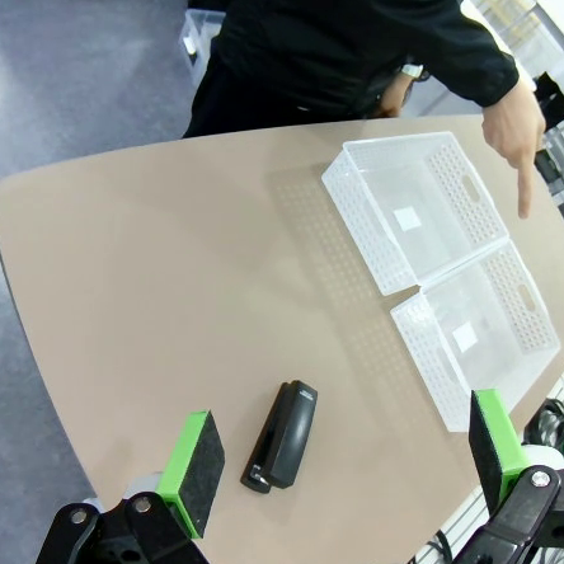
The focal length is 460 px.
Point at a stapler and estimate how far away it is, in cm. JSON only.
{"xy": [282, 433], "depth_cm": 42.6}
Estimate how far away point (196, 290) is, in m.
0.49
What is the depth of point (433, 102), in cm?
145.7
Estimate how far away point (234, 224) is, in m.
0.54
